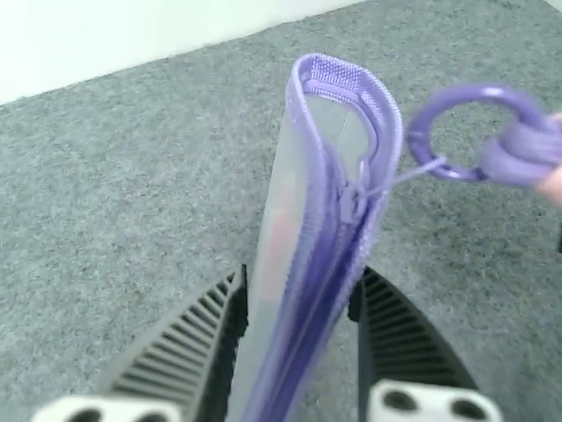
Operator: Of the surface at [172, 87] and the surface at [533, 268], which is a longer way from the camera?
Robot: The surface at [172, 87].
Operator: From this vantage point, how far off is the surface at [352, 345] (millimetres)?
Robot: Roughly 312 mm.
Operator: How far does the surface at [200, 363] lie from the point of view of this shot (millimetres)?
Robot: Roughly 82 mm.
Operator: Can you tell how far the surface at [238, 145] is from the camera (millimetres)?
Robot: Roughly 413 mm.
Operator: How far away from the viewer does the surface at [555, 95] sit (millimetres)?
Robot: Roughly 483 mm.
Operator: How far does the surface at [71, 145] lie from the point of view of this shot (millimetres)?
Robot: Roughly 400 mm.
